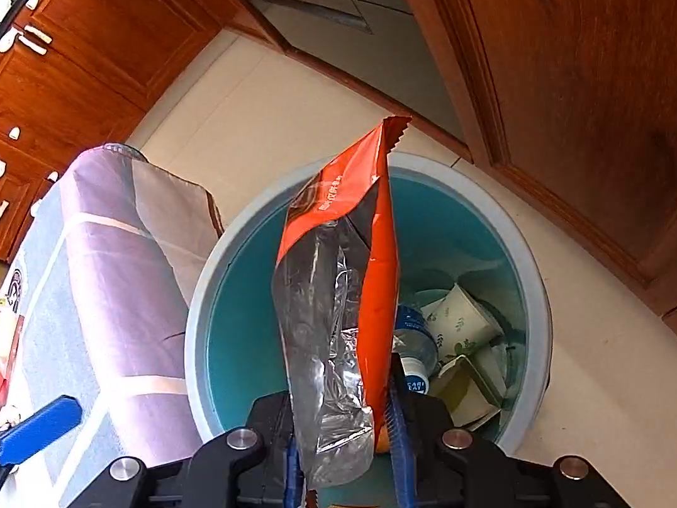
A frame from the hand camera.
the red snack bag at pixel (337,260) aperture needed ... 0.028 m
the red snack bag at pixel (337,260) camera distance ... 0.086 m
